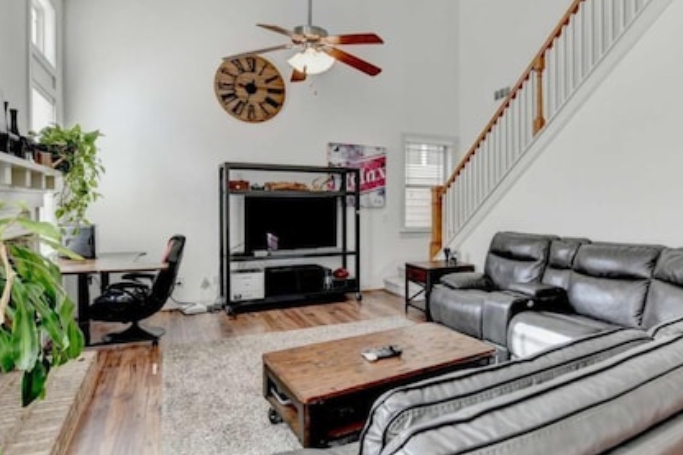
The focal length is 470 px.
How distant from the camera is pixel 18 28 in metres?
3.68

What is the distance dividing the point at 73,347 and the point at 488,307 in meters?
2.77

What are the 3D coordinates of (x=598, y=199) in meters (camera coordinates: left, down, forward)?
(-2.21, -0.24, 3.76)

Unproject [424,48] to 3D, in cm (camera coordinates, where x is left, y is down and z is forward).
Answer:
(-126, -269, 675)

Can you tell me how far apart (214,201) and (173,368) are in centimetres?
246

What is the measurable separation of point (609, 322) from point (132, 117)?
16.9ft

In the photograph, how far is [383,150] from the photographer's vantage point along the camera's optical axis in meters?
6.57

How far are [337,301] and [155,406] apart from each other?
118 inches

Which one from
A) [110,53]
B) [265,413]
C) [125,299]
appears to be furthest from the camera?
[110,53]

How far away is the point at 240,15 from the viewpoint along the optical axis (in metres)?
5.69

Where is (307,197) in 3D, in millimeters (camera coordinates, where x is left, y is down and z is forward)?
(388, -380, 5858)

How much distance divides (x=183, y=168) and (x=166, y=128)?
48 centimetres

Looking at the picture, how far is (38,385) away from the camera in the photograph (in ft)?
6.35

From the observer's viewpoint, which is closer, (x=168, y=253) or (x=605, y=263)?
(x=605, y=263)

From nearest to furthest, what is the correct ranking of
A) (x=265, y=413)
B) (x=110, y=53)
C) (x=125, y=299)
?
(x=265, y=413) < (x=125, y=299) < (x=110, y=53)

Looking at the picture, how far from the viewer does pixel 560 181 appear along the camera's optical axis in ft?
13.5

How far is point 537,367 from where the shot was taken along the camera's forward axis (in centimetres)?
115

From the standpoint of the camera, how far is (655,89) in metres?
3.24

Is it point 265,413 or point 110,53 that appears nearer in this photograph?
point 265,413

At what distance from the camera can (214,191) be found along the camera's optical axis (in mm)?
5759

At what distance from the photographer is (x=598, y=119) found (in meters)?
3.72

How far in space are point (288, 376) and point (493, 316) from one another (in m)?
1.81

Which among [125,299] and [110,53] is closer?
[125,299]
